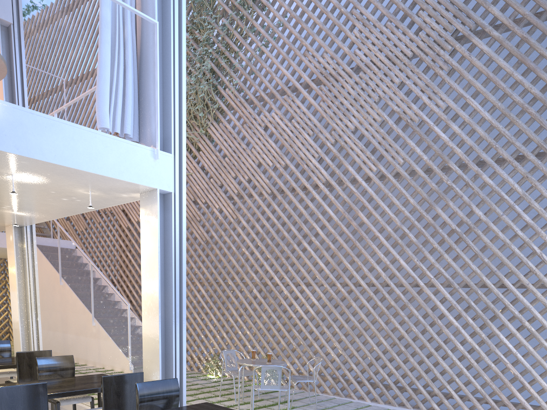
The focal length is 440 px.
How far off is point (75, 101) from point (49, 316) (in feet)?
9.65

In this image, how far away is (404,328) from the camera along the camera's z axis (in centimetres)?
435

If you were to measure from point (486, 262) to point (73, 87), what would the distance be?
5241 mm

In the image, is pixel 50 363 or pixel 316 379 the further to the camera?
pixel 316 379

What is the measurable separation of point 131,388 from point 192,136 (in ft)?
10.4

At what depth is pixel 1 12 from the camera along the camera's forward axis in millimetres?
3715

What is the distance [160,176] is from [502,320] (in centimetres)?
223

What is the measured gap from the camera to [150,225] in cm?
221

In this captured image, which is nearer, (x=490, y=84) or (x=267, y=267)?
(x=267, y=267)

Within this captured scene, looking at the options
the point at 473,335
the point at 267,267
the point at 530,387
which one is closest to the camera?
the point at 530,387

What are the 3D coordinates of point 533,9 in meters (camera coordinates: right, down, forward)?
(1.53, -1.06, 3.24)

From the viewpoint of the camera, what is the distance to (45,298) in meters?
5.07

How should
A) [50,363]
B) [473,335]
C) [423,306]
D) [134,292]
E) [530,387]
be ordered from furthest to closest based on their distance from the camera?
[134,292]
[423,306]
[473,335]
[530,387]
[50,363]

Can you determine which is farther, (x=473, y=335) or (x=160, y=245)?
(x=473, y=335)

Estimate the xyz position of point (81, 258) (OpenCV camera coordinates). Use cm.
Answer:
(-235, 62, 560)

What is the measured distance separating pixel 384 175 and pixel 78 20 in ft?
14.5

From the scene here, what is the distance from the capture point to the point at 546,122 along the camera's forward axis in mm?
2978

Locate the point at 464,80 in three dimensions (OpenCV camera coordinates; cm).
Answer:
(165, -99, 455)

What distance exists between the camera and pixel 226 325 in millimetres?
4147

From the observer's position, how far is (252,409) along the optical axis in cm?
252

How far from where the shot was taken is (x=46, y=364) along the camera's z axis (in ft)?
7.20

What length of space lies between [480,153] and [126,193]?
220cm

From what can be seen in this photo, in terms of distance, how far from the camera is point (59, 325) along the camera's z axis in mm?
4853
